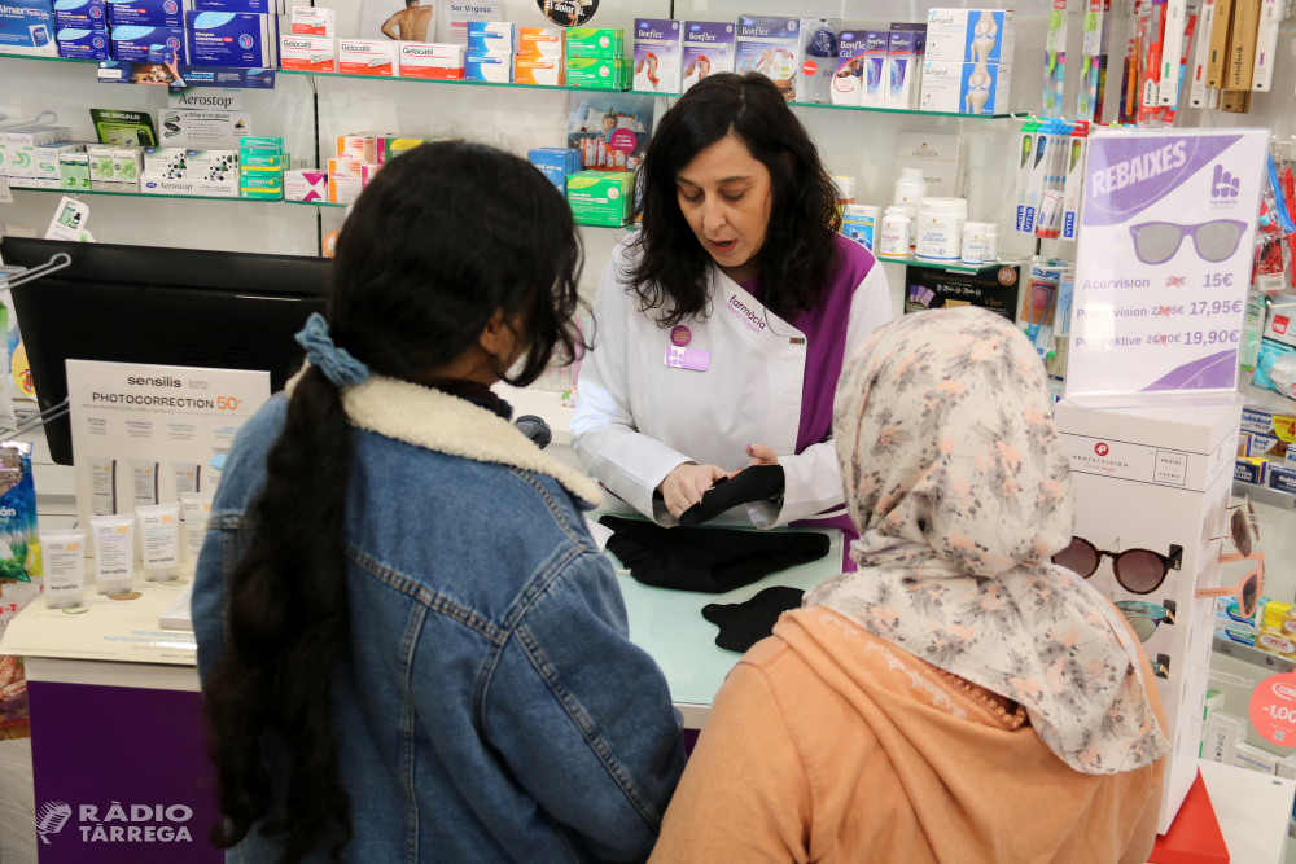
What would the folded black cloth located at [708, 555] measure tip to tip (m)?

0.28 metres

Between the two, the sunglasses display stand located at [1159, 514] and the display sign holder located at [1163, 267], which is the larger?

the sunglasses display stand

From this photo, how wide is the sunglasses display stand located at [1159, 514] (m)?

0.17 metres

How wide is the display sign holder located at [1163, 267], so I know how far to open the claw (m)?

0.20 metres

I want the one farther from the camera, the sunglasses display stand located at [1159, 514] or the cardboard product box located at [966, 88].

the cardboard product box

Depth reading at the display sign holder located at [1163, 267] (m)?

1.82 metres

